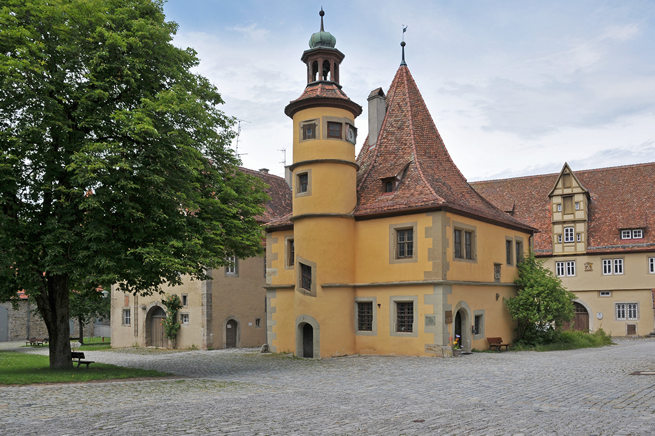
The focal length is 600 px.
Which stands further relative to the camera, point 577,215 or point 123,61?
point 577,215

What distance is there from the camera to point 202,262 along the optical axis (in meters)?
17.6

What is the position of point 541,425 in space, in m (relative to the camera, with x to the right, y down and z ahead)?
(3.47, 3.37, 9.69)

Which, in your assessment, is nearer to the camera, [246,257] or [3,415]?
[3,415]

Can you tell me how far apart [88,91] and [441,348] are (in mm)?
14921

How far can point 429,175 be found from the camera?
25.3 meters

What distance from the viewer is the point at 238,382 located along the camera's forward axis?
657 inches

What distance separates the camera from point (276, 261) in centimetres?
2856

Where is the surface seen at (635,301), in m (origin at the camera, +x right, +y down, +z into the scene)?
(20.81, 5.65, 40.35)

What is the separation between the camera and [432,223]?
76.0 ft

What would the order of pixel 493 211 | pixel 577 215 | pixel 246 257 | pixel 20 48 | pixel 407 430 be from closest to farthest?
pixel 407 430 → pixel 20 48 → pixel 246 257 → pixel 493 211 → pixel 577 215

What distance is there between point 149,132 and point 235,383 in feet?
24.1

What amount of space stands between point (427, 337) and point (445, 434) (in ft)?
45.6

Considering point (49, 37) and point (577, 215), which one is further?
point (577, 215)

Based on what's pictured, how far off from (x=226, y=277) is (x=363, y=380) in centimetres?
1884

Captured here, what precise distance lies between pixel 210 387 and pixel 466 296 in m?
12.5

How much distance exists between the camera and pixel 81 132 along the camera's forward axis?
17.7m

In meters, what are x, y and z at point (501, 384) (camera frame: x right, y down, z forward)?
(4.34, 4.15, 14.89)

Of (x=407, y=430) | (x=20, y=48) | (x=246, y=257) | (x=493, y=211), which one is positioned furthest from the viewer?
(x=493, y=211)

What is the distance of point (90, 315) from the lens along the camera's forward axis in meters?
42.9

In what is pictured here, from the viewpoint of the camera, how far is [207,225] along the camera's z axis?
19086 millimetres

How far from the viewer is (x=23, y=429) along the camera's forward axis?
9.68 meters

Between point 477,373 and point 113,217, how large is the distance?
11543 mm
